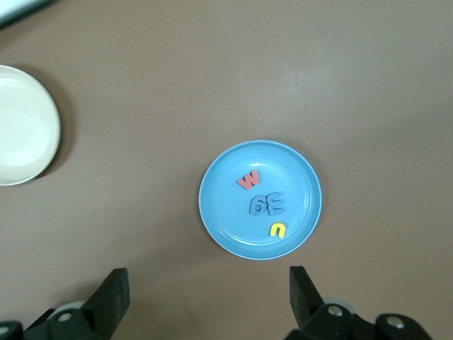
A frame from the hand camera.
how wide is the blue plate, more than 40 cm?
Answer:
No
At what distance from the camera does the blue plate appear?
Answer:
46.4 cm
